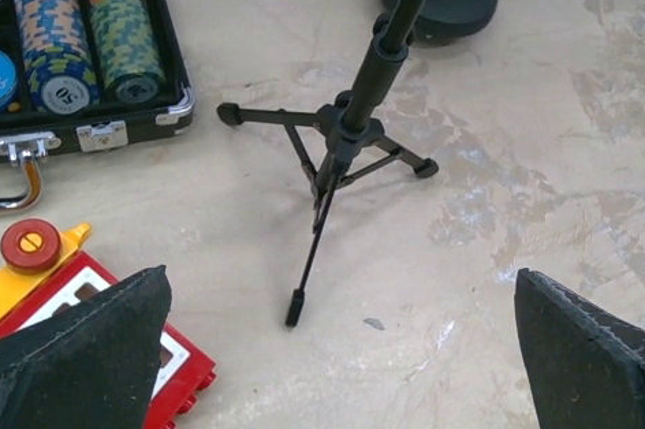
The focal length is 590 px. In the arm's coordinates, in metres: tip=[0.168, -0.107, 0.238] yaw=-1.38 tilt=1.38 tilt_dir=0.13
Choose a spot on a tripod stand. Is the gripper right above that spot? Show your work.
Tripod stand: at (330, 119)
Where the gripper would land: (250, 419)
Error right in the picture ~ 0.021 m
Error up in the picture ~ 0.150 m
Picture right, in the arm's axes = (cos(yaw), sin(yaw)) = (cos(-1.38), sin(-1.38)) = (0.190, -0.982)
Picture up, in the arm's axes = (-sin(yaw), cos(yaw)) = (0.982, 0.190)
Move = error right * picture right + error up * picture up = 0.021 * (0.190, -0.982) + 0.150 * (0.982, 0.190) = (0.151, 0.008) m
New position = tip + move = (0.168, -0.107) + (0.151, 0.008) = (0.319, -0.099) m
Distance to move = sqrt(0.151**2 + 0.008**2) = 0.151 m
Lined up (within 0.02 m)? 0.151 >= 0.02, so no
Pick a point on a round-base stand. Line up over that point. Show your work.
Round-base stand: at (459, 7)
Where the gripper would land: (250, 419)
Error right in the picture ~ 0.137 m
Error up in the picture ~ 0.323 m
Picture right, in the arm's axes = (cos(yaw), sin(yaw)) = (cos(-1.38), sin(-1.38)) = (0.190, -0.982)
Picture up, in the arm's axes = (-sin(yaw), cos(yaw)) = (0.982, 0.190)
Move = error right * picture right + error up * picture up = 0.137 * (0.190, -0.982) + 0.323 * (0.982, 0.190) = (0.343, -0.073) m
New position = tip + move = (0.168, -0.107) + (0.343, -0.073) = (0.511, -0.180) m
Distance to move = sqrt(0.343**2 + (-0.073)**2) = 0.351 m
Lined up to begin with (within 0.02 m)? 0.351 >= 0.02, so no
